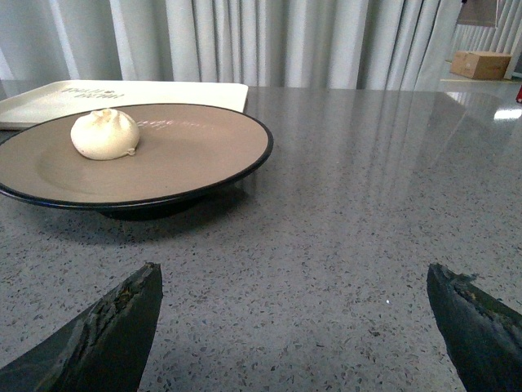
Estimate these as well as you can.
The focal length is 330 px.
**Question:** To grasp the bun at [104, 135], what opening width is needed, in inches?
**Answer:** 2.2in

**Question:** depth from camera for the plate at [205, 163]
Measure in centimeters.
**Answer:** 29.4cm

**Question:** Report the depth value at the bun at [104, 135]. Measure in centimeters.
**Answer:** 28.0cm

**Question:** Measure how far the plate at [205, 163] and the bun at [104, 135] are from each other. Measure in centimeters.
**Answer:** 8.9cm

